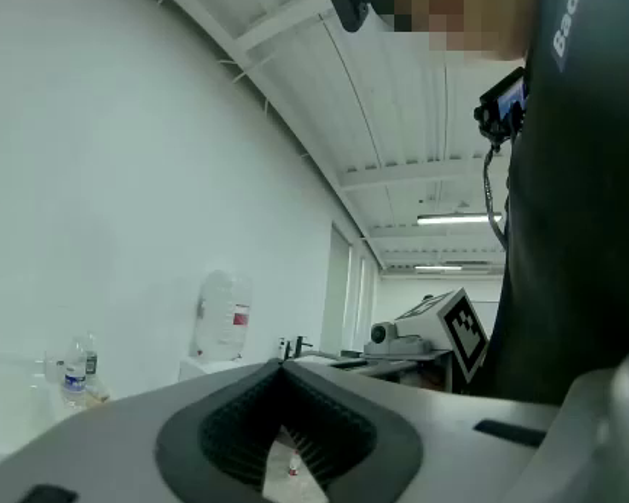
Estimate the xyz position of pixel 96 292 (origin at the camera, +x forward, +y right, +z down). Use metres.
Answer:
(0.581, -0.823, 0.154)

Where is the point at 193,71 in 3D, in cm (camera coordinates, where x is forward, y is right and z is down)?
(97.0, -67.7, -109.6)

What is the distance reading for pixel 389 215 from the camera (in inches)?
135.36

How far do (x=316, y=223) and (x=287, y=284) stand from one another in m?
0.86

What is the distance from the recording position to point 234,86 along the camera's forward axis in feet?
4.21

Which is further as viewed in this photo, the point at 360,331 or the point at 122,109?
the point at 360,331

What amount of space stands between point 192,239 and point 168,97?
30.75 inches

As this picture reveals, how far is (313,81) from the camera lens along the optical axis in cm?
151.1

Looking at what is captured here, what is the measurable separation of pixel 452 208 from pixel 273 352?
119.66 inches

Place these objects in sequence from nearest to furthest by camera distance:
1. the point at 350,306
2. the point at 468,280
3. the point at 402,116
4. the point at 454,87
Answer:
1. the point at 454,87
2. the point at 402,116
3. the point at 350,306
4. the point at 468,280

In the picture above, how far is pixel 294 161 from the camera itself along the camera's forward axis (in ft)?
6.64

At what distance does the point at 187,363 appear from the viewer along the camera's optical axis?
0.87 meters

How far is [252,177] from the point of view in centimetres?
146.9

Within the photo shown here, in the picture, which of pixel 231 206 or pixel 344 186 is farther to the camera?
pixel 344 186

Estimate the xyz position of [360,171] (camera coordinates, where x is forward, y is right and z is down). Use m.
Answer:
(2.552, 0.557, -0.947)

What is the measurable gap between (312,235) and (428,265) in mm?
3055

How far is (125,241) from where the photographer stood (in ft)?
2.31

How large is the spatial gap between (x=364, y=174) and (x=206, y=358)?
242.8 centimetres

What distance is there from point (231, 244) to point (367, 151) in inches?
70.23

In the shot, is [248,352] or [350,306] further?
[350,306]

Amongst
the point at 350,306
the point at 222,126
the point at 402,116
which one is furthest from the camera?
the point at 350,306

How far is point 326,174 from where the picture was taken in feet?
7.90

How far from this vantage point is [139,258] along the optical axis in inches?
29.85
